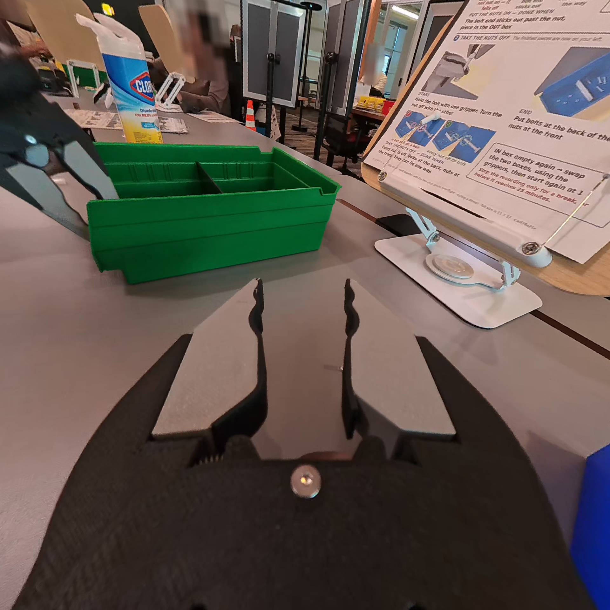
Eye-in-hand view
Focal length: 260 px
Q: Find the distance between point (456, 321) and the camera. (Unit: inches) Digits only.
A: 12.8
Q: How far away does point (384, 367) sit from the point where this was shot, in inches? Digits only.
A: 3.1
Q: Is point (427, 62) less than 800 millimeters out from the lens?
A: yes
